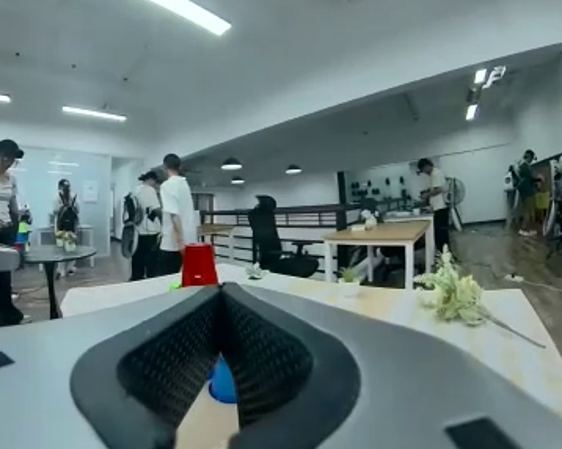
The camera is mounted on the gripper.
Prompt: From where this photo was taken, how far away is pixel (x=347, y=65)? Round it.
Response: 2.4 m.

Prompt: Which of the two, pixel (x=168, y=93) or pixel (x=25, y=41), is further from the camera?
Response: Pixel (x=168, y=93).

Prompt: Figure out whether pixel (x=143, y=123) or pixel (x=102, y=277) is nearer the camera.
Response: Pixel (x=102, y=277).

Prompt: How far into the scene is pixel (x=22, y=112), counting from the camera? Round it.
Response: 2.5 m.

